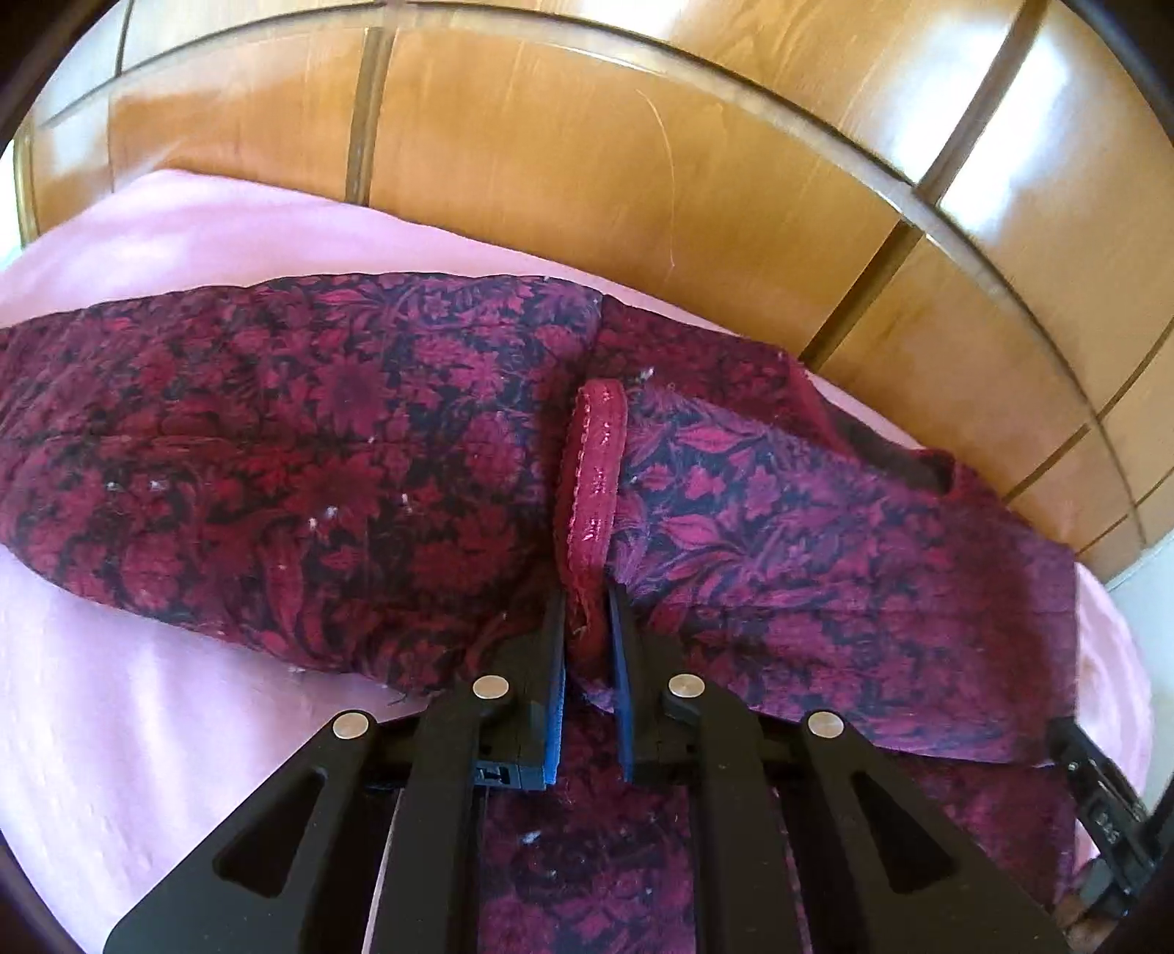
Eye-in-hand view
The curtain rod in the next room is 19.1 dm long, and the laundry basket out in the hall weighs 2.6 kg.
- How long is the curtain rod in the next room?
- The curtain rod in the next room is 19.1 dm long.
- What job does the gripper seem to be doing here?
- Folding a garment.
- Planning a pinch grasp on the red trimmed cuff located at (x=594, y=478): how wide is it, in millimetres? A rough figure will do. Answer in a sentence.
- From the image, the width of the red trimmed cuff located at (x=594, y=478) is estimated at 16 millimeters.
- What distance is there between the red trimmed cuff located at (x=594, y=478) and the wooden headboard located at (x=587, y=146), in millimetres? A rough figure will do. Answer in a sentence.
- The red trimmed cuff located at (x=594, y=478) and the wooden headboard located at (x=587, y=146) sit about 232 millimeters from each other.
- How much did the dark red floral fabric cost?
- Can't tell from the photo.
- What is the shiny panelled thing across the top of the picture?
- It is a wooden panel that looks like a headboard.
